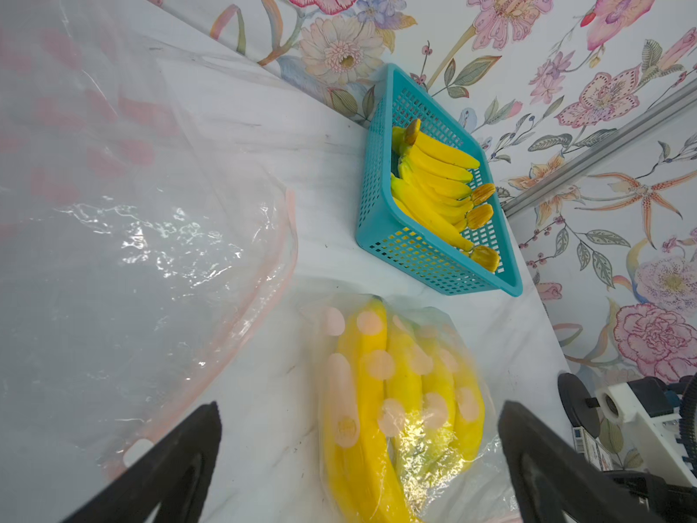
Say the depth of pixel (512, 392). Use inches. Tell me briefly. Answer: Depth: 18.4 inches.
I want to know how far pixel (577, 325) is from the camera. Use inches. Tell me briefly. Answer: 27.6 inches from the camera.
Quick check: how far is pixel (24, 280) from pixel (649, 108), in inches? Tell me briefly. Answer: Roughly 41.4 inches.
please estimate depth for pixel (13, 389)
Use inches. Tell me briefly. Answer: Pixel (13, 389) sits about 7.1 inches away.
